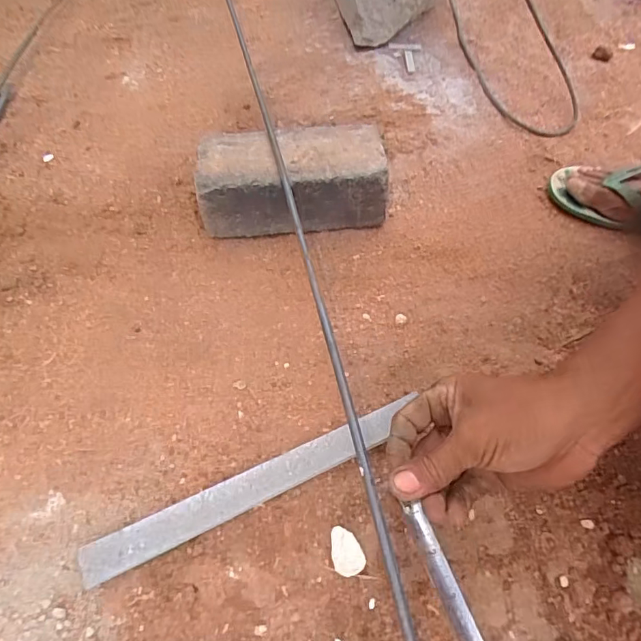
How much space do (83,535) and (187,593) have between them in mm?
100

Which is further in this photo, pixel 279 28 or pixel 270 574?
pixel 279 28

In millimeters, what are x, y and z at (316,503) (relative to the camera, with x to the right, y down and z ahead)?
(-3, 153, 416)

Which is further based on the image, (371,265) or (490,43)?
(490,43)

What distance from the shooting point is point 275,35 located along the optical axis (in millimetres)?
806

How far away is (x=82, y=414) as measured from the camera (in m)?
0.463

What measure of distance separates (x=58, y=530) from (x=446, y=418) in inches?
12.98

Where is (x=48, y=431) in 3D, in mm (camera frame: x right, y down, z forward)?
(-250, 101, 459)

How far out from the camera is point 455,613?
29.5 centimetres

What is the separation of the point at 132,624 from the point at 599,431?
0.365 m

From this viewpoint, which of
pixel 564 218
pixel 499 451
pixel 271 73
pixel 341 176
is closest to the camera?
pixel 499 451

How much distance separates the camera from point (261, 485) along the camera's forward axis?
15.99 inches

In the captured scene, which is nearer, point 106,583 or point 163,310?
point 106,583

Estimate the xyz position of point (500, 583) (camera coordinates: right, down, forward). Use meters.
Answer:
(0.140, 0.202, 0.378)

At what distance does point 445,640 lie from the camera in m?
0.362

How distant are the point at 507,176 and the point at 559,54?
36.9 cm

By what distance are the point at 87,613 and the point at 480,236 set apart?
0.523 m

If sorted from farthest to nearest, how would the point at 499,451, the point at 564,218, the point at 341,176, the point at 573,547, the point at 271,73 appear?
1. the point at 271,73
2. the point at 564,218
3. the point at 341,176
4. the point at 573,547
5. the point at 499,451

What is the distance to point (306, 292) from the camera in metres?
0.518

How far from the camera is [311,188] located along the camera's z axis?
1.647 ft

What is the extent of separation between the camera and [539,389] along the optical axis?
306mm

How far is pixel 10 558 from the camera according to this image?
41.1cm

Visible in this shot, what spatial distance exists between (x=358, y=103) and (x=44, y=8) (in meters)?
0.693
